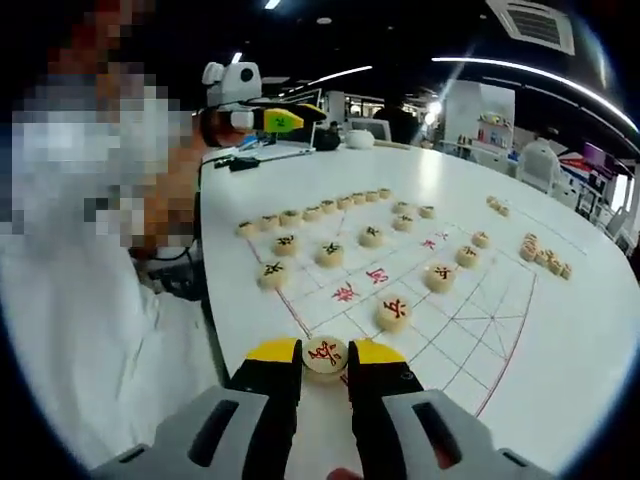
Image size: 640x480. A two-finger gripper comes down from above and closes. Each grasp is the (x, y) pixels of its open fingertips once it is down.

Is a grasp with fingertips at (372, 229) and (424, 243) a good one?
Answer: No

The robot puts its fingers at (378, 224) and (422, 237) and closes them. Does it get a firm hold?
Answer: No

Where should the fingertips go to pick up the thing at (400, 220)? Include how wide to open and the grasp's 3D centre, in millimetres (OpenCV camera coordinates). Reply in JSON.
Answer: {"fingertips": [[385, 222], [419, 229]], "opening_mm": 46, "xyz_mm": [102, -21, 260]}

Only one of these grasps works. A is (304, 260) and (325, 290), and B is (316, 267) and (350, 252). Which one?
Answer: B

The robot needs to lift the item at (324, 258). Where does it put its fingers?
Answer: [[307, 257], [354, 256]]

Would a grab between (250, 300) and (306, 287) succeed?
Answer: No

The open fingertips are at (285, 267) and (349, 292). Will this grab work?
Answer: No

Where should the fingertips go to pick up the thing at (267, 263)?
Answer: [[248, 282], [299, 271]]

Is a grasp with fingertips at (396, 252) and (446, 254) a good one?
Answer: No

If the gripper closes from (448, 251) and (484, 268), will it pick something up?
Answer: Yes

